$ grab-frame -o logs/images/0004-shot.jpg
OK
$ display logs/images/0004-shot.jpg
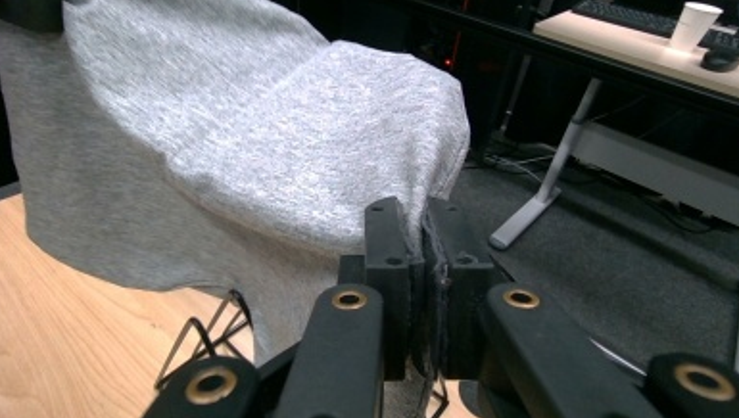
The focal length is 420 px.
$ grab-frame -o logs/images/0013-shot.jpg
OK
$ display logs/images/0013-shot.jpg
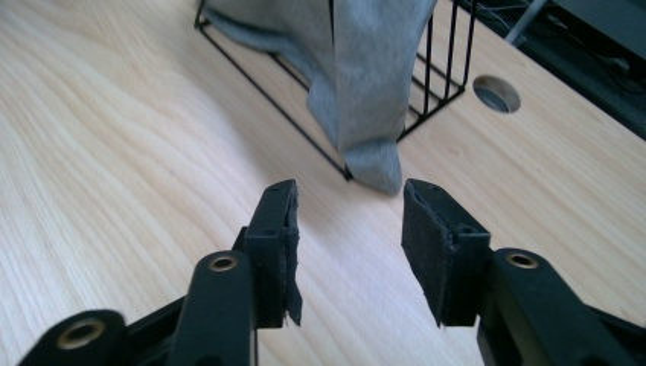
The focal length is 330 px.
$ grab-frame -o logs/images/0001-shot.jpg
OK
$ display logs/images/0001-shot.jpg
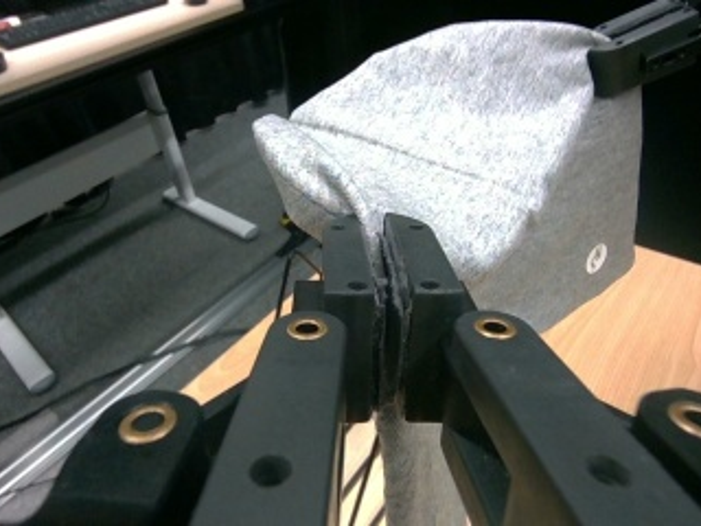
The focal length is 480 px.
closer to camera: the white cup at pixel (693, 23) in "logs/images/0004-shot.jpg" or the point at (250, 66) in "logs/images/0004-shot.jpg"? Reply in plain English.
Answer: Of the white cup at pixel (693, 23) in "logs/images/0004-shot.jpg" and the point at (250, 66) in "logs/images/0004-shot.jpg", the shallower in depth is the point at (250, 66) in "logs/images/0004-shot.jpg".
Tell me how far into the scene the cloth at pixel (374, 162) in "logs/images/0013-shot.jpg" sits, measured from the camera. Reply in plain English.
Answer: The distance from the camera to the cloth at pixel (374, 162) in "logs/images/0013-shot.jpg" is 213 millimetres.
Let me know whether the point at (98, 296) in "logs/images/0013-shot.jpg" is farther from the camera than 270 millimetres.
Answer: No.
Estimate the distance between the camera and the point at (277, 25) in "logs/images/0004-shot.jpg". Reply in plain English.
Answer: The range from the camera to the point at (277, 25) in "logs/images/0004-shot.jpg" is 198 millimetres.
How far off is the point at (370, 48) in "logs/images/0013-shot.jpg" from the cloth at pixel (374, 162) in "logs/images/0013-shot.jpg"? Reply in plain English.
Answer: The 3D distance between the cloth at pixel (374, 162) in "logs/images/0013-shot.jpg" and the point at (370, 48) in "logs/images/0013-shot.jpg" comes to 72 millimetres.
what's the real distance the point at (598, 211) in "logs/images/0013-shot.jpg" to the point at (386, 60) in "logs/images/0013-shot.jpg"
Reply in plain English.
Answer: The point at (598, 211) in "logs/images/0013-shot.jpg" and the point at (386, 60) in "logs/images/0013-shot.jpg" sit about 232 millimetres from each other.
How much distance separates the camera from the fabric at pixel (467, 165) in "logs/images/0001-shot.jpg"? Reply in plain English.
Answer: Relative to the camera, the fabric at pixel (467, 165) in "logs/images/0001-shot.jpg" sits at a depth of 181 millimetres.
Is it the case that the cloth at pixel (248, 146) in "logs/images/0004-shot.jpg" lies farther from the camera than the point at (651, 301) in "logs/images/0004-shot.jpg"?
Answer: No.
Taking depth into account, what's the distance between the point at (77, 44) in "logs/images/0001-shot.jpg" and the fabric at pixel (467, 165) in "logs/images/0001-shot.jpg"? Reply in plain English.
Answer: The point at (77, 44) in "logs/images/0001-shot.jpg" and the fabric at pixel (467, 165) in "logs/images/0001-shot.jpg" are 1147 millimetres apart.
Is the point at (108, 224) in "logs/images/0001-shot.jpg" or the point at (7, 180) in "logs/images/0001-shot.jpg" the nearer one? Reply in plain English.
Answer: Between the point at (108, 224) in "logs/images/0001-shot.jpg" and the point at (7, 180) in "logs/images/0001-shot.jpg", the one closer to the camera is the point at (7, 180) in "logs/images/0001-shot.jpg".
